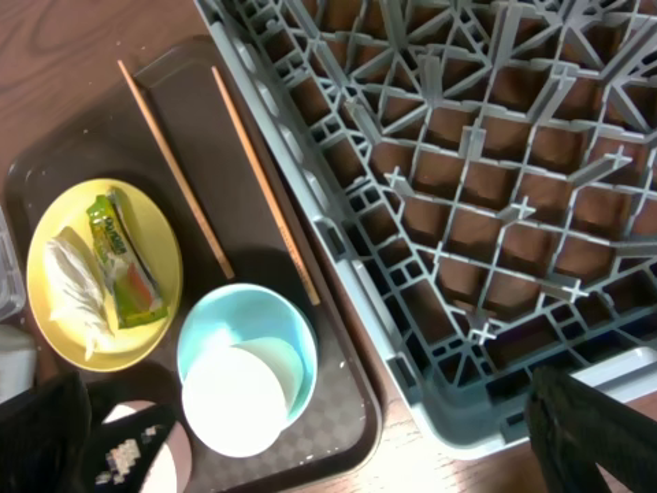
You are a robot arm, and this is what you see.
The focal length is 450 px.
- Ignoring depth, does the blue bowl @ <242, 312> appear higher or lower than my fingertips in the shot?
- higher
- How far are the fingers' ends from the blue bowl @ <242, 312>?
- 10.6 in
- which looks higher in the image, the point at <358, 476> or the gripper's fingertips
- the gripper's fingertips
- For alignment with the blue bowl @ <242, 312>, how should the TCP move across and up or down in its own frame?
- 1.8 in left and 5.1 in down
